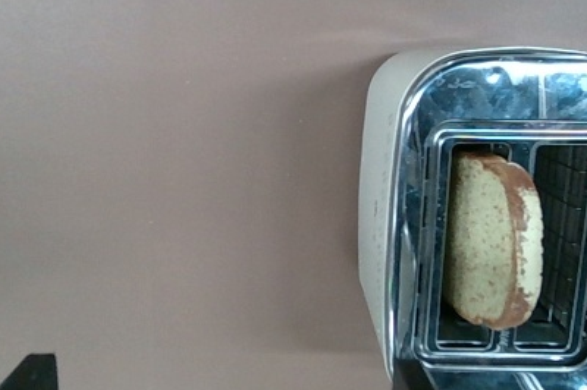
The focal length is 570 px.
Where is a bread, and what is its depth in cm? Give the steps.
Location: (493, 220)
Edges: (490, 326), (499, 157)
Size in pixels = sqrt((499 - 490)^2 + (326 - 157)^2) = 169 px
Actual size: about 10.3 cm
Depth = focal length * actual size / size in pixels = 570 * 10.3 / 169 = 34.7 cm
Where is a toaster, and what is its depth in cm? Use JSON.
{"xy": [555, 110], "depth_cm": 34.2}
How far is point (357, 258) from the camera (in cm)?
55.7
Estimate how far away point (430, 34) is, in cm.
51.1
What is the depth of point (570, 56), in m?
0.34
